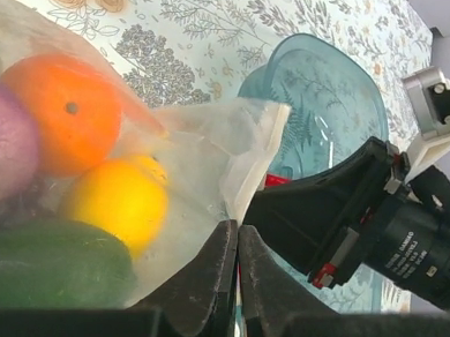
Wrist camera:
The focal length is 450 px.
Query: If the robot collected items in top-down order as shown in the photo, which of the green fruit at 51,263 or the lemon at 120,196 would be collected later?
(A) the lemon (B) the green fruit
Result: (B)
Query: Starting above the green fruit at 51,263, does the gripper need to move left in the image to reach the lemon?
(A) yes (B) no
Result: (B)
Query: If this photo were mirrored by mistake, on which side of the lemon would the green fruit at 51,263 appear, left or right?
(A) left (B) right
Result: (B)
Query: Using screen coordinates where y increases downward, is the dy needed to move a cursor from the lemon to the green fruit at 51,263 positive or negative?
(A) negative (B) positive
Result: (B)
